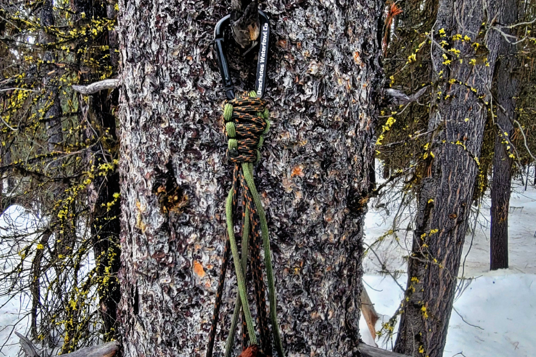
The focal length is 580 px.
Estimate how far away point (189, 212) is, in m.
0.434
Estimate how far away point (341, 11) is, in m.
0.417
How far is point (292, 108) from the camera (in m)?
0.417
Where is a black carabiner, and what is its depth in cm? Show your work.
Location: (259, 60)
Endpoints: (233, 97), (259, 9)
Apparent size = √((259 - 233)² + (97 - 9)²) = 92 px
Physical size ≈ 6.0 cm
Depth = focal length · physical size / apparent size = 580 · 6.0 / 92 = 37.8 cm
